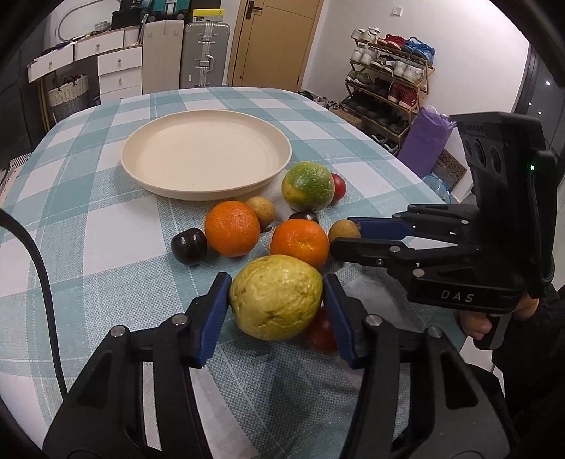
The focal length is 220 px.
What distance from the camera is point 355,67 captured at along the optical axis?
66.97 inches

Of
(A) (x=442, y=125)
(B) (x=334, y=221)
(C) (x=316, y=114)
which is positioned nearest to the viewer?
(B) (x=334, y=221)

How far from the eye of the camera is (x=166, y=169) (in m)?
0.239

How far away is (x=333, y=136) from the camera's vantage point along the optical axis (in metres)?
0.424

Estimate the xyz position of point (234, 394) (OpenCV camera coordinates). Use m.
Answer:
(-0.028, 0.113, 0.107)

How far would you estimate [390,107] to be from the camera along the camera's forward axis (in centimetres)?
161.2

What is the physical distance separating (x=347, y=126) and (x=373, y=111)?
1.608 metres

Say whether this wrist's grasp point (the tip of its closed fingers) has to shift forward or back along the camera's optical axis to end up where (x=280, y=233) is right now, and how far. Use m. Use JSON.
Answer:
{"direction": "forward", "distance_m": 0.031}

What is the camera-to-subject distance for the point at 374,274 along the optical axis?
19.6cm

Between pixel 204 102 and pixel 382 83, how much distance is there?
1.832 metres

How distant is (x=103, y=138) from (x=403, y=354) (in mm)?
456

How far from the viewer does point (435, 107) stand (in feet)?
4.237

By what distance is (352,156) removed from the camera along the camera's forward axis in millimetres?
372

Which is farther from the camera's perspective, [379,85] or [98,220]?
[379,85]

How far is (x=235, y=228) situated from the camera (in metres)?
0.160

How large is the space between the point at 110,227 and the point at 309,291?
0.196 meters

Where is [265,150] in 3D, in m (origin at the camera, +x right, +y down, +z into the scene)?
(-0.017, -0.101, 0.302)

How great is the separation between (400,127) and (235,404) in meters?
2.012

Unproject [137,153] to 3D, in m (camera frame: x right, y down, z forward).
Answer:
(-0.187, -0.091, 0.237)

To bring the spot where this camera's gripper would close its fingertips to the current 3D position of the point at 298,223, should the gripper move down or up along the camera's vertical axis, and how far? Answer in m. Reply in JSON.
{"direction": "up", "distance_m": 0.033}

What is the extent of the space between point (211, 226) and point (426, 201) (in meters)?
0.357

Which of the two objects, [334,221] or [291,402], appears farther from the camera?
[334,221]

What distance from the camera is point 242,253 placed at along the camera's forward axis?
0.555 ft

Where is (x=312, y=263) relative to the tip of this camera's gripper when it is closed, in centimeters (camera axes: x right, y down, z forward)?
(2.5, -0.5, 2.1)

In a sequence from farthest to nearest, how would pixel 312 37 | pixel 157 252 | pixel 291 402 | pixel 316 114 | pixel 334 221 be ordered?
pixel 312 37, pixel 316 114, pixel 334 221, pixel 157 252, pixel 291 402

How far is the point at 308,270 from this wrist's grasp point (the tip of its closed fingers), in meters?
0.026
